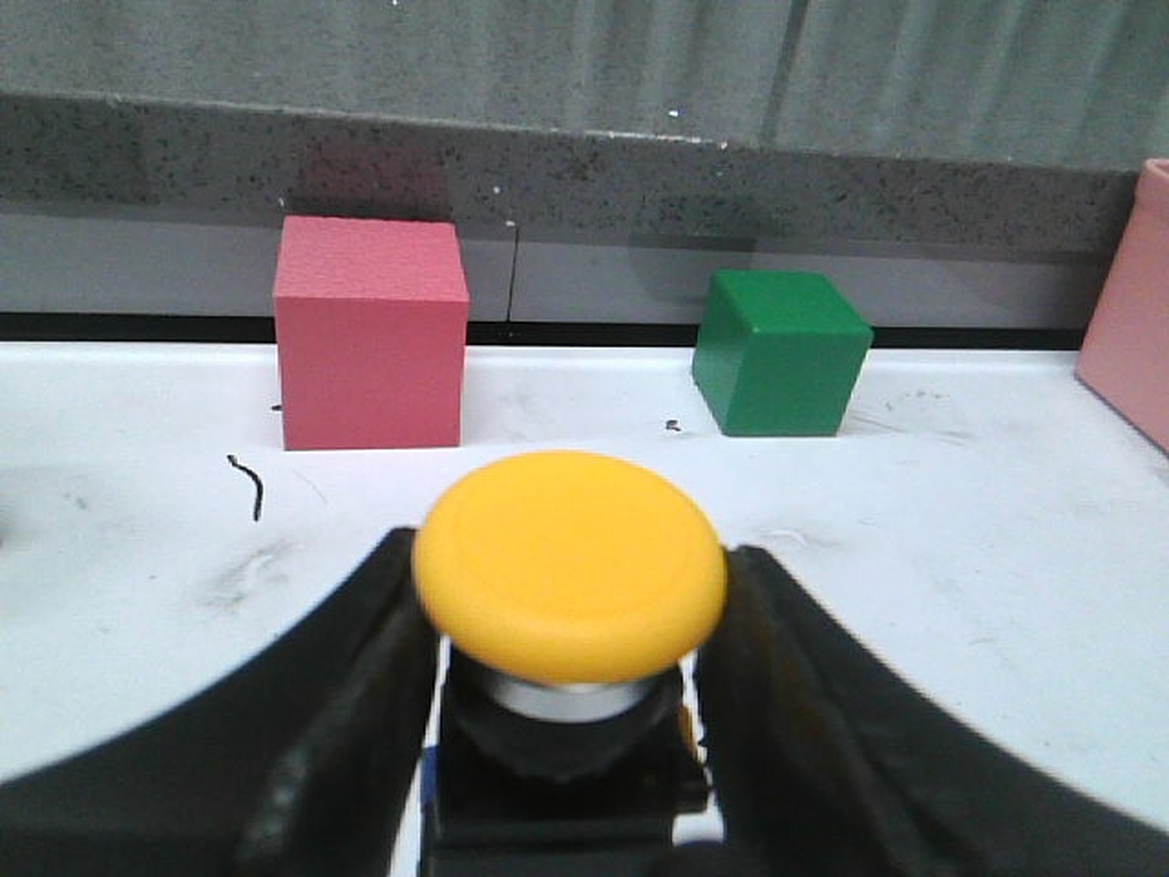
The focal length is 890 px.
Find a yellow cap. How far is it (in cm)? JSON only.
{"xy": [570, 567], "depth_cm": 10.1}
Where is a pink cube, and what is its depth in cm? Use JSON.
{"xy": [371, 291], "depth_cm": 28.4}
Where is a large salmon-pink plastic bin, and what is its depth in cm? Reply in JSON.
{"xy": [1122, 366], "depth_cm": 39.5}
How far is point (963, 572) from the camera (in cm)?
30.2
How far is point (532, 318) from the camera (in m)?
0.387
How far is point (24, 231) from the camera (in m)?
0.323
